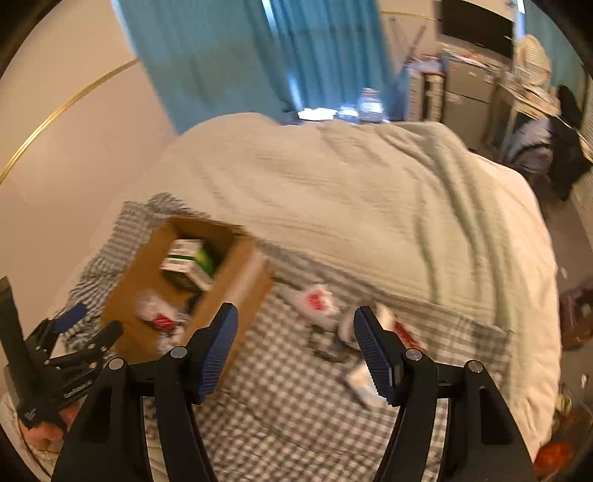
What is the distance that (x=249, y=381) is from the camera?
31.7cm

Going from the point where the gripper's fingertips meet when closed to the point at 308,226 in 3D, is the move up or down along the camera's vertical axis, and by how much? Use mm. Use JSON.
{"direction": "up", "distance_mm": 80}

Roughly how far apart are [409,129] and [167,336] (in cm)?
84.2

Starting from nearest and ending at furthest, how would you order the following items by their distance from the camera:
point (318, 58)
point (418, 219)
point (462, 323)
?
point (462, 323) < point (418, 219) < point (318, 58)

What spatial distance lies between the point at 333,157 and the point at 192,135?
58.3cm

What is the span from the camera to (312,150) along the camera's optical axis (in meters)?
0.625

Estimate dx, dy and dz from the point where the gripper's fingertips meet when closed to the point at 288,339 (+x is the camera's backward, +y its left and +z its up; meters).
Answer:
(-0.247, 0.015, -0.120)

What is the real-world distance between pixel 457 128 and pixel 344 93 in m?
1.137

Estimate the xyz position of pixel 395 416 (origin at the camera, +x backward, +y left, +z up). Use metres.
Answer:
(-0.257, -0.153, -0.259)

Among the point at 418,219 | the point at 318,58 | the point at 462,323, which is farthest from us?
the point at 318,58

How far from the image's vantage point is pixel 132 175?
71.4cm

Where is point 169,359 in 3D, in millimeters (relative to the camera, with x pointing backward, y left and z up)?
(-72, 50, -43)

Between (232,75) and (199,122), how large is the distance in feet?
1.502

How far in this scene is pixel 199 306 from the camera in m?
0.257

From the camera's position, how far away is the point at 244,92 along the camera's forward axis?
4.190 feet

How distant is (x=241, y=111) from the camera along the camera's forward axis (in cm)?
131.6

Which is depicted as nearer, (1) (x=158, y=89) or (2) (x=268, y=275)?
(2) (x=268, y=275)

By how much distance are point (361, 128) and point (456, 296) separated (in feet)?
1.880

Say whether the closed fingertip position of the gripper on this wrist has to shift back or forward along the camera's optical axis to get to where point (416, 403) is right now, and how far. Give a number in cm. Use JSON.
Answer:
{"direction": "back", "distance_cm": 7.6}

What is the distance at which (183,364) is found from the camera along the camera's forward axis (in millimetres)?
72

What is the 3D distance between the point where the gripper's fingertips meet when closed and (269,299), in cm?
29.5

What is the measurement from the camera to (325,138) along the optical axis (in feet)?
2.138

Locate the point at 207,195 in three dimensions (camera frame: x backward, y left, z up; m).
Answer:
(-0.595, 0.249, 0.149)

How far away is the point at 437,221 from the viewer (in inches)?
15.98

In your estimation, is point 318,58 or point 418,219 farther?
point 318,58

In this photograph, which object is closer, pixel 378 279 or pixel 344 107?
pixel 378 279
